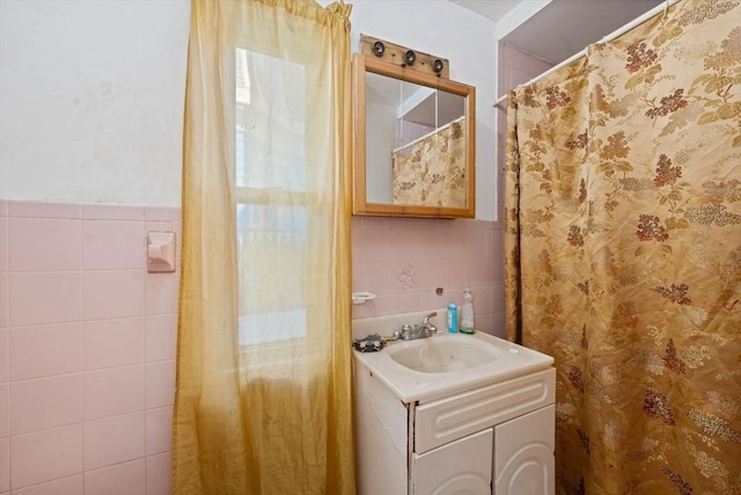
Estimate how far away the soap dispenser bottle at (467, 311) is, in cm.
137.6
